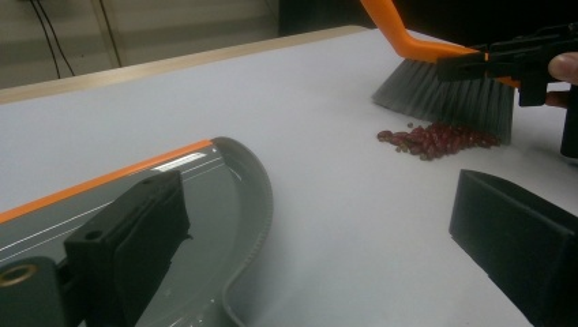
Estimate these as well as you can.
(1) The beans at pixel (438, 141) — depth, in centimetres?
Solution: 28.7 cm
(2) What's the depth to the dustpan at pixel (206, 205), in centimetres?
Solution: 20.9 cm
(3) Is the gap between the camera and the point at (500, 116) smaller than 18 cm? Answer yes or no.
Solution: no
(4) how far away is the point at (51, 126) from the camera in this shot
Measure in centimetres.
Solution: 27.2 cm
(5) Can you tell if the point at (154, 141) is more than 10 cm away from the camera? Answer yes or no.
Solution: yes
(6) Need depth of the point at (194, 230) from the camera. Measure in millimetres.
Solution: 192 mm
